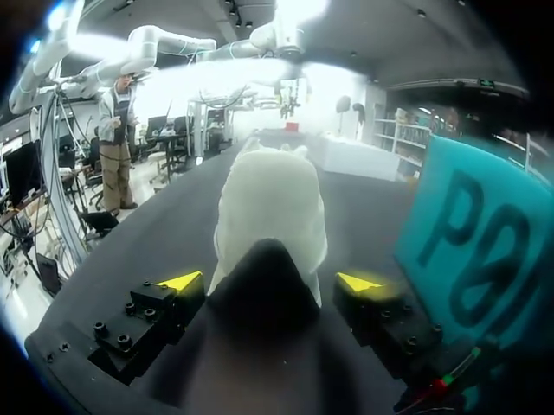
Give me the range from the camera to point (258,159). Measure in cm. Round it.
about 8 centimeters
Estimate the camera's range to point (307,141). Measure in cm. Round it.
about 80 centimeters
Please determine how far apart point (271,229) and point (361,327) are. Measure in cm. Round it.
about 7 centimeters
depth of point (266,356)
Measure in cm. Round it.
about 9 centimeters
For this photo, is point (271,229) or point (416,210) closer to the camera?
point (271,229)
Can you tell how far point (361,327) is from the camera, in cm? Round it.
about 6 centimeters
